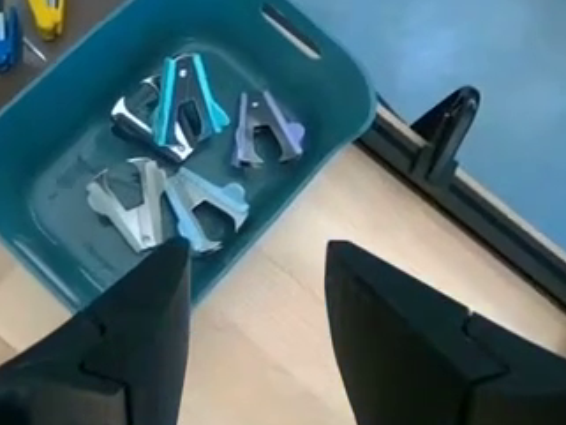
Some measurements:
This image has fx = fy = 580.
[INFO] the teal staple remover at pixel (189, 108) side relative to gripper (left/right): Left
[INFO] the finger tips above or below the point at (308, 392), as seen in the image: Above
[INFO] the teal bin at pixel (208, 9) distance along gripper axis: 280 millimetres
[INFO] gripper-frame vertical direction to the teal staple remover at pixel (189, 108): Down
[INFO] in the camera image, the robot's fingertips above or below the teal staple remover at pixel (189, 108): Below
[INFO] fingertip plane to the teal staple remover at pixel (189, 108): 262 millimetres
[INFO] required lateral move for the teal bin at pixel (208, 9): Left
